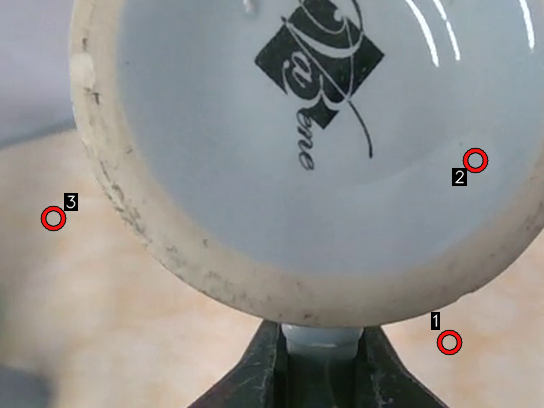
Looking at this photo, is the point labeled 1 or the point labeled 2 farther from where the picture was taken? As for the point labeled 1 and the point labeled 2, the farther away is the point labeled 1.
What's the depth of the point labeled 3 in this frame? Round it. The distance between the lens and the point labeled 3 is 62 cm.
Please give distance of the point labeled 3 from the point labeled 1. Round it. In the real scene, the point labeled 3 and the point labeled 1 are separated by 41 cm, point to point.
